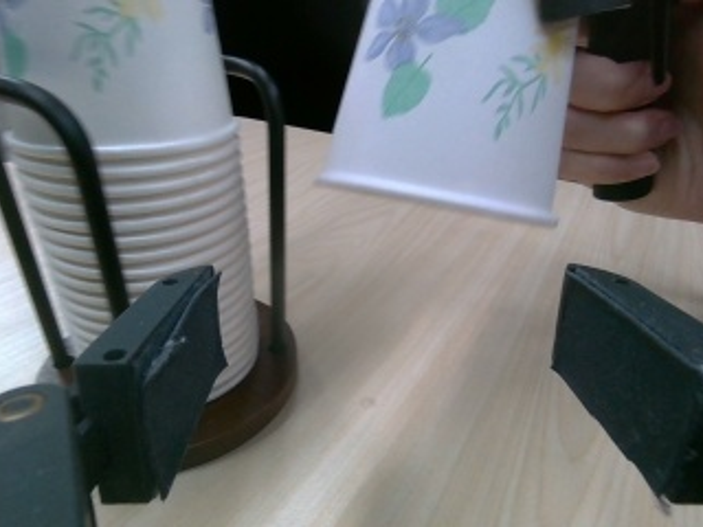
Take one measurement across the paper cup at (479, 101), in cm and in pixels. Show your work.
Real size ≈ 5.5 cm
Opposite edges: (350, 77), (563, 118)
Apparent size = √((563 − 350)² + (118 − 77)²) = 217 px
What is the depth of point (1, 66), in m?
0.131
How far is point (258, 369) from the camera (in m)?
0.202
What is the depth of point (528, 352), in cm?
24.0
